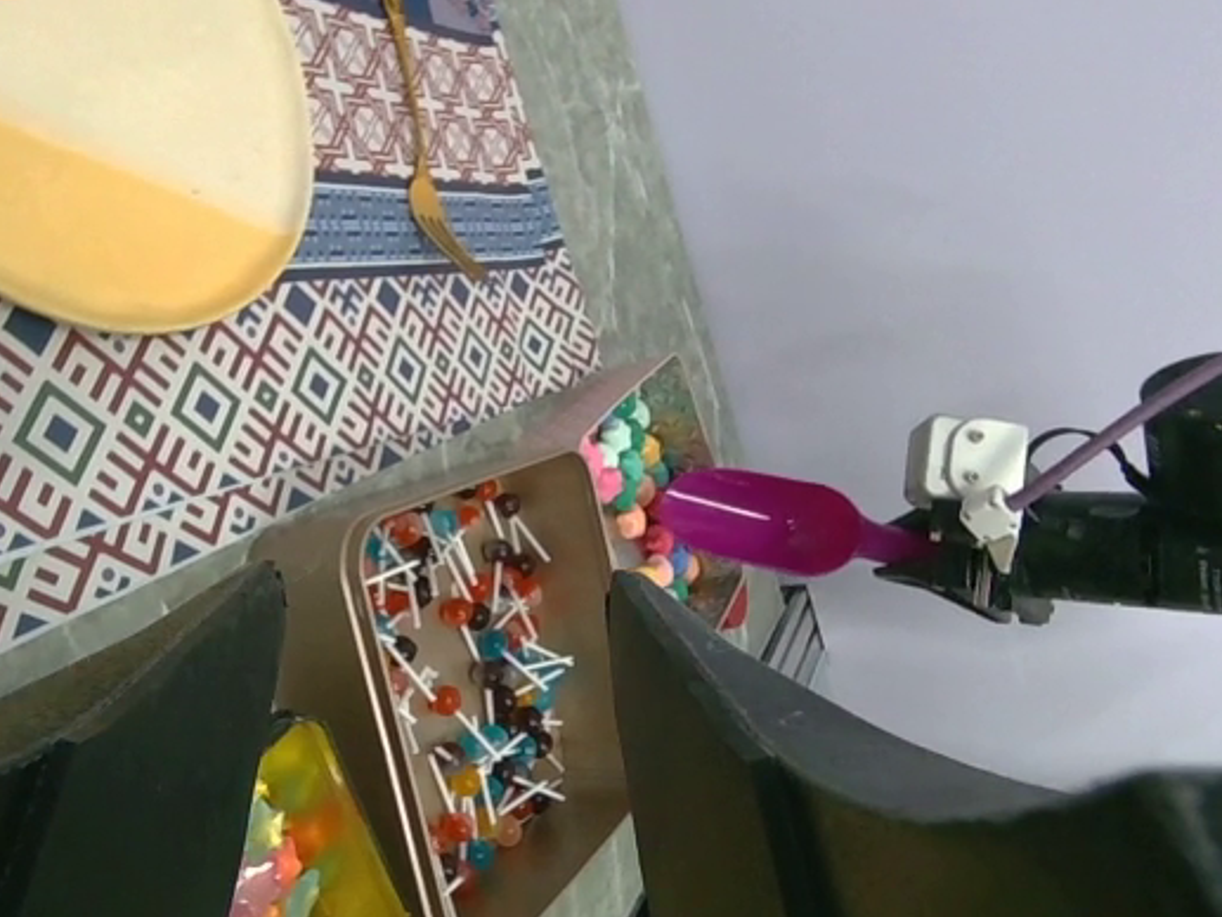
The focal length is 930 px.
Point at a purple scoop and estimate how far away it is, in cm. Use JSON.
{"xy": [785, 525], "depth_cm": 55.9}
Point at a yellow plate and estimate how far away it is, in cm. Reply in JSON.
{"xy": [62, 88], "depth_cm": 30.9}
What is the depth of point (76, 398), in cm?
30.6
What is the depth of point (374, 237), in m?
0.446
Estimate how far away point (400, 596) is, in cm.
40.9
